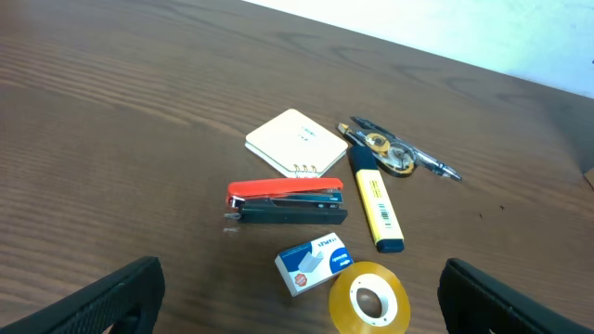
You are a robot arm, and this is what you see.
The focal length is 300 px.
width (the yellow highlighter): 26 mm
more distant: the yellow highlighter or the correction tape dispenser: the correction tape dispenser
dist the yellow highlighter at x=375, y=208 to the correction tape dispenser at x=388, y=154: 84 mm
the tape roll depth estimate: 218 mm
